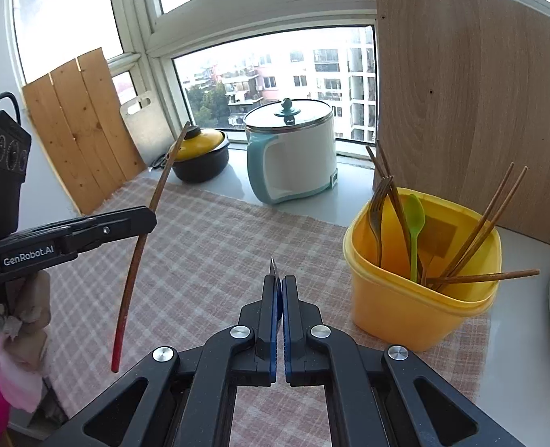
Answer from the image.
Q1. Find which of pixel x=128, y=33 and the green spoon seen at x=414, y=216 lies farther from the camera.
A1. pixel x=128, y=33

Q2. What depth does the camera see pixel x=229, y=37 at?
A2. around 19.1 inches

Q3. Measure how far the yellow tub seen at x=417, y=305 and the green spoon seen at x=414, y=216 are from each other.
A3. around 4.0 inches

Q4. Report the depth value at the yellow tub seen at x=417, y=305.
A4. around 6.4 inches

